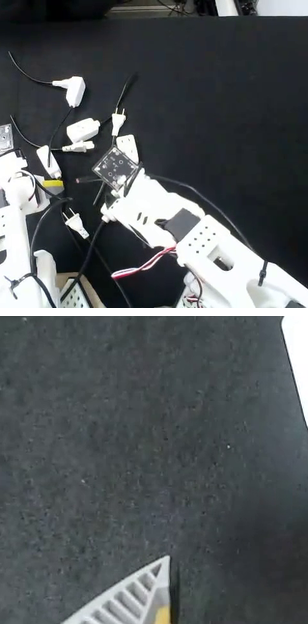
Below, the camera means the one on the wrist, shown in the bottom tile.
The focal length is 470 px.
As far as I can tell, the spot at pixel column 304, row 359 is 12.4 centimetres from the camera.
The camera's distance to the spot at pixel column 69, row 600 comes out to 15.9 centimetres.
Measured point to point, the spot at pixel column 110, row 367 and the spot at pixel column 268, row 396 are 5.1 centimetres apart.
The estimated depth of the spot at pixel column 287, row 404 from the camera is 14.9 centimetres.
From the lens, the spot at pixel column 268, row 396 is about 15.0 centimetres away.
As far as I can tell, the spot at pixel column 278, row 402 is 14.9 centimetres from the camera.
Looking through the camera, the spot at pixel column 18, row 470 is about 16.0 centimetres away.
